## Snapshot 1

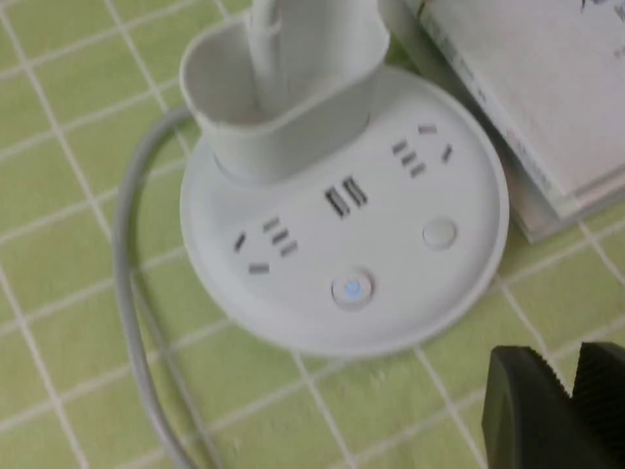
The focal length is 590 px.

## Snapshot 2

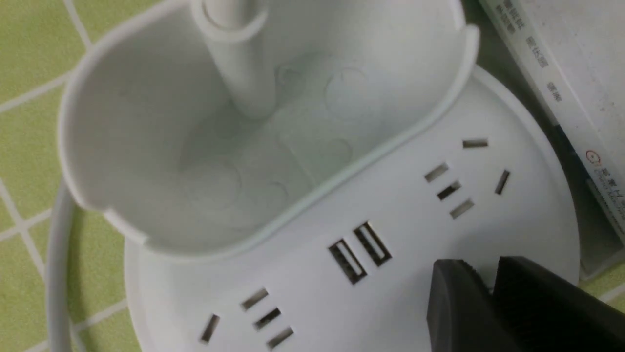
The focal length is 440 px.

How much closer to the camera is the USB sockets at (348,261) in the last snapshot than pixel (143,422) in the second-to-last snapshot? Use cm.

12.0

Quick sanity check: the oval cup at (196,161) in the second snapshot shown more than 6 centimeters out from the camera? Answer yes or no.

Yes.

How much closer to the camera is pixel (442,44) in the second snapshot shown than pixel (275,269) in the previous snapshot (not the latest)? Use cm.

14.7

